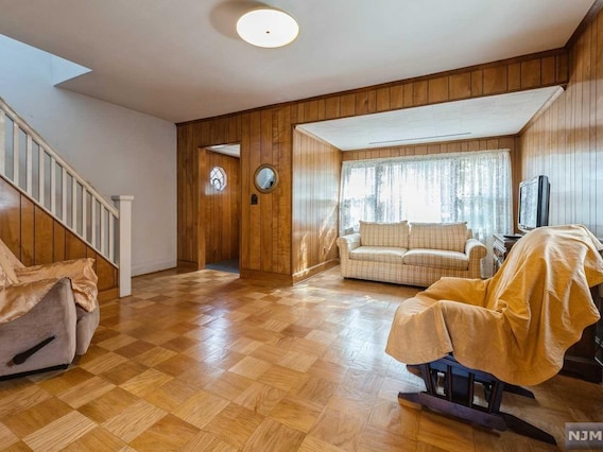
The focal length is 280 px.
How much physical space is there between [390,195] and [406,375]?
13.2 ft

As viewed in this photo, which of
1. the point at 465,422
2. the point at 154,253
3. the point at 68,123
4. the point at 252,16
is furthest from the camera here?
the point at 154,253

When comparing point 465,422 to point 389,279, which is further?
point 389,279

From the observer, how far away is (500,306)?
4.49 feet

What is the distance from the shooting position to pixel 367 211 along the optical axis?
560 centimetres

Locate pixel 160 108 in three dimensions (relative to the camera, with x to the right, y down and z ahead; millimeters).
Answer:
(-2076, -1720, 4090)

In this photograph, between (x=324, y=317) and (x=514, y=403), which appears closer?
(x=514, y=403)

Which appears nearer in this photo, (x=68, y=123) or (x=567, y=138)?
(x=567, y=138)

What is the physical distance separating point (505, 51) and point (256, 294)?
349cm

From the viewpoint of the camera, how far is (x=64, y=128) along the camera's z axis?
344 cm

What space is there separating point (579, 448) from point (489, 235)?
410cm

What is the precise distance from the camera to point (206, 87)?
3341 mm

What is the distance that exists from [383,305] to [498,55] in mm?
2648

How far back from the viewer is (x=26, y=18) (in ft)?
6.87

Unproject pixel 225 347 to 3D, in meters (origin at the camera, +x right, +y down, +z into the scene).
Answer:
(-0.57, 0.91, 2.10)

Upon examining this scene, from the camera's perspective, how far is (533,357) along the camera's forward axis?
121cm

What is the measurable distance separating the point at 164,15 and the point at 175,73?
97cm

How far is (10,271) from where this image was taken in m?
1.97

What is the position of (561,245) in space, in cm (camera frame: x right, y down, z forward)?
(120, 9, 139)

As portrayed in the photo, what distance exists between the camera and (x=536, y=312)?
1.24m

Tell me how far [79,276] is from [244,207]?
239cm

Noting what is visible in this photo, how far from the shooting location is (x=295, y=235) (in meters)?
4.02

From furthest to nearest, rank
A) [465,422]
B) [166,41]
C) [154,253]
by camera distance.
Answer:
[154,253] > [166,41] > [465,422]
